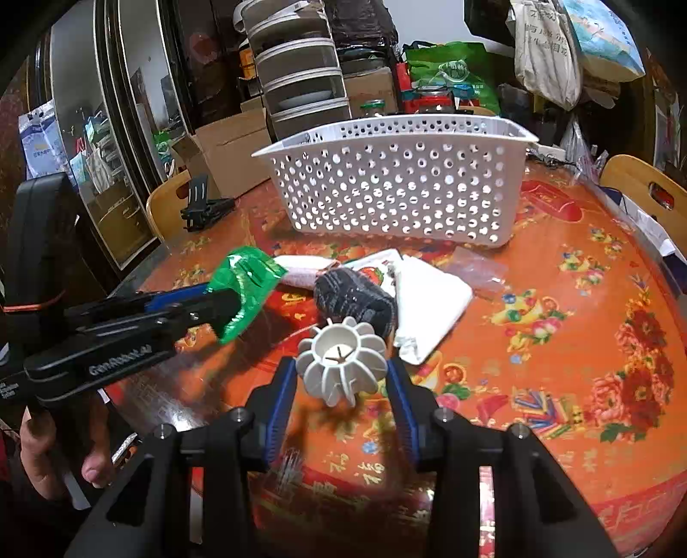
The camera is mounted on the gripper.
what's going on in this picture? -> A black gripper with blue-lined fingertips is at a white ribbed object over a table with a floral orange cover, with a white basket and a few small items behind it.
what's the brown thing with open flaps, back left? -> a cardboard box
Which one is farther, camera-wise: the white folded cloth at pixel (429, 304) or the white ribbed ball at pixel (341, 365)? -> the white folded cloth
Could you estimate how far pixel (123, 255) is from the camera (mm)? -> 830 mm
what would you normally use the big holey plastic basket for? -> It's for storing or carrying loose household items.
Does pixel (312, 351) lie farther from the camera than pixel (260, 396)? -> yes
